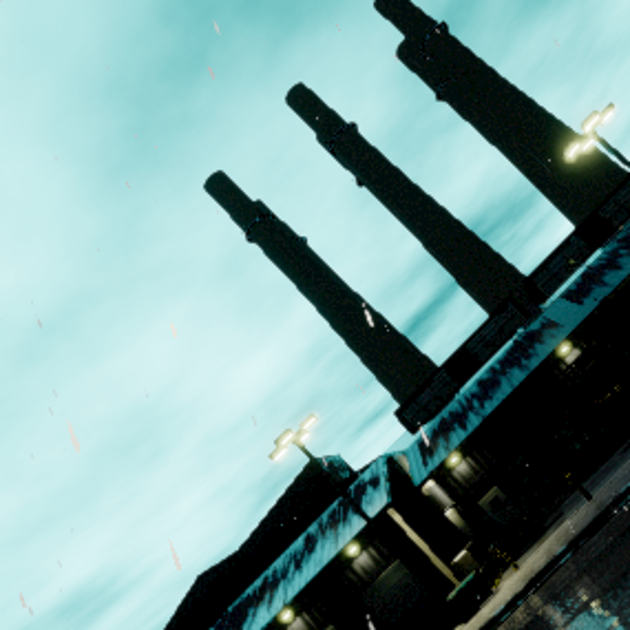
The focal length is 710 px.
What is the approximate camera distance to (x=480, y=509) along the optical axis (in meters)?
40.2

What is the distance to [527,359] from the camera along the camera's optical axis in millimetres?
36730

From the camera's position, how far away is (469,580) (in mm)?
24784

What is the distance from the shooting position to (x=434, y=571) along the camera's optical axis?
3484 centimetres

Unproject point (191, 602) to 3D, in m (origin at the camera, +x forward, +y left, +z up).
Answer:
(38.96, 6.59, -15.82)

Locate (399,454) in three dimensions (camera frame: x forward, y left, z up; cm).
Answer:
(3985, -494, -806)

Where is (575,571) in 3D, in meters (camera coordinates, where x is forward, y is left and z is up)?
(17.70, -6.95, -6.83)

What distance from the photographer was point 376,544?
3603 centimetres

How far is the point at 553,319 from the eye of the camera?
38096mm

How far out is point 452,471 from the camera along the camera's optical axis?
1618 inches

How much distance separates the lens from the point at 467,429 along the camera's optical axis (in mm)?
36029

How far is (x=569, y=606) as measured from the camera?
15066 mm

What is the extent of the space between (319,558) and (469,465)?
502 inches
